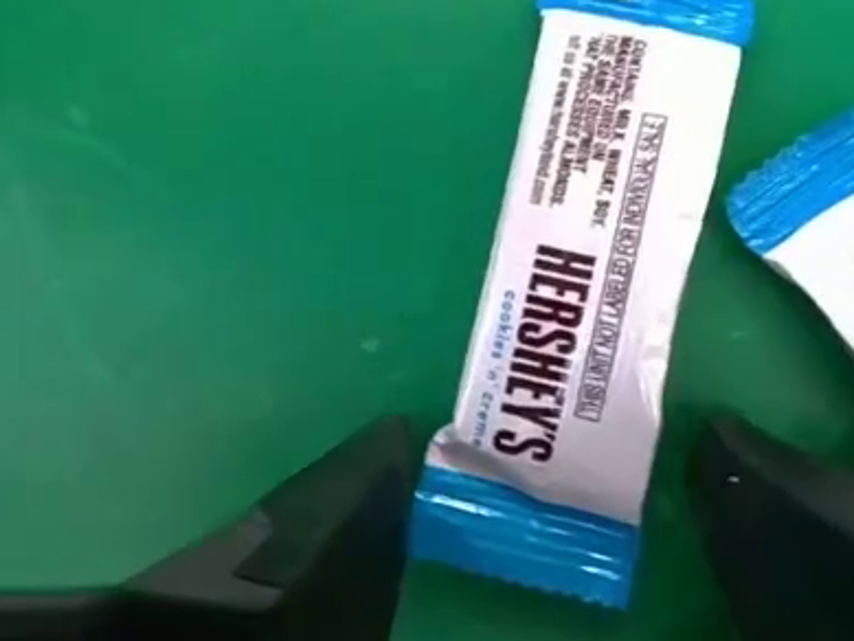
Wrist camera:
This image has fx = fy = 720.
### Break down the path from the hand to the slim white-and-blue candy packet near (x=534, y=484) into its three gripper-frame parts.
left by 0.5 cm, down by 0.5 cm, back by 0.3 cm

